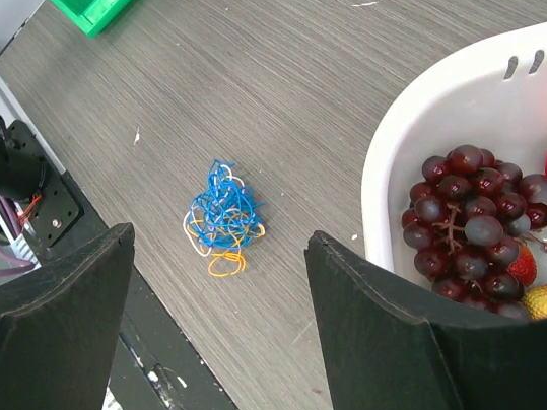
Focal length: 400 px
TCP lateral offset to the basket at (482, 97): Right: 15.8 cm.
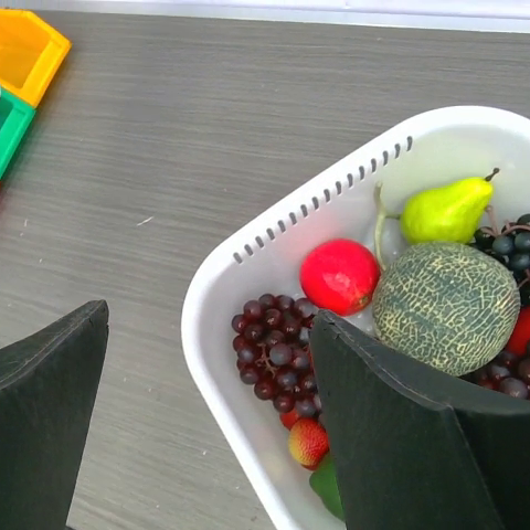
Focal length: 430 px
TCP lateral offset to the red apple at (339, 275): Right: 12.2 cm.
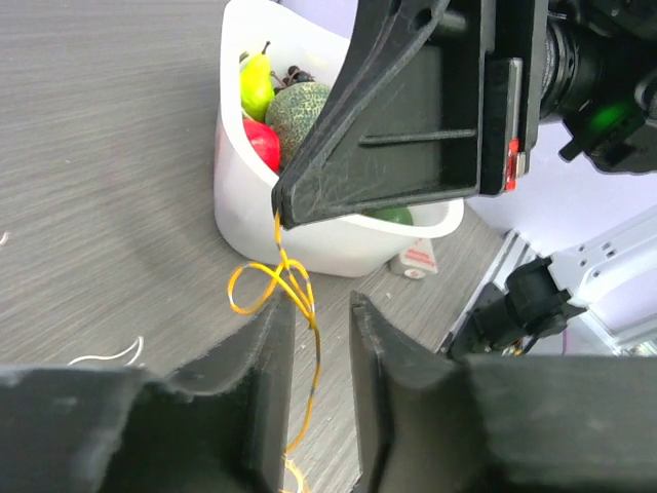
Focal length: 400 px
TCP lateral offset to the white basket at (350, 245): Right: 2.7 cm.
